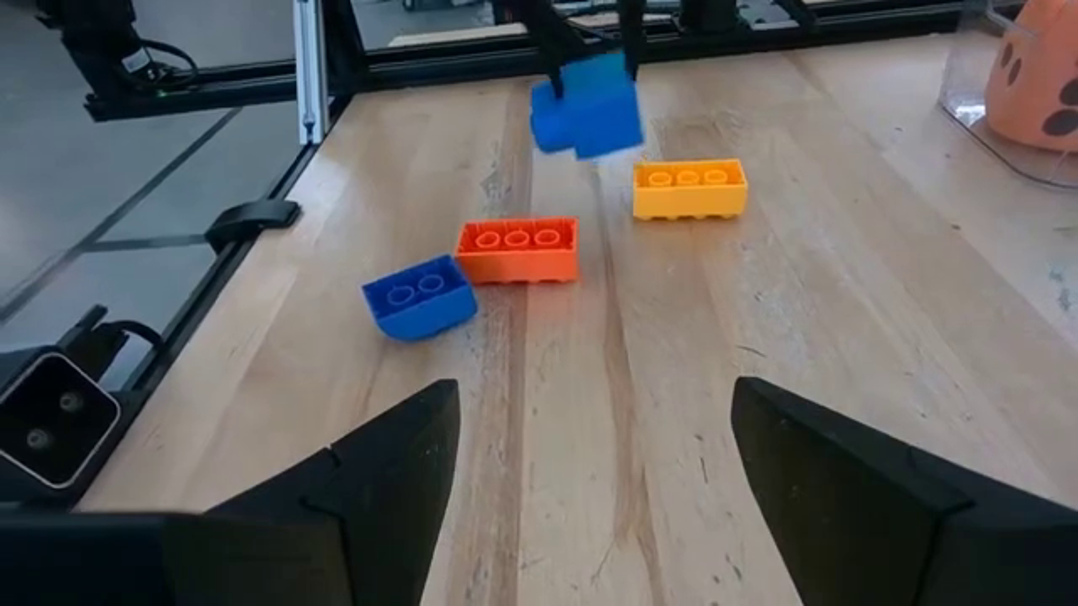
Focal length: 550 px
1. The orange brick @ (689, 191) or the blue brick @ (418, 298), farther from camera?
The orange brick
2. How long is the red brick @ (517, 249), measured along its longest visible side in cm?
6.4 cm
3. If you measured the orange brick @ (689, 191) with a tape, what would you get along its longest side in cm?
6.4 cm
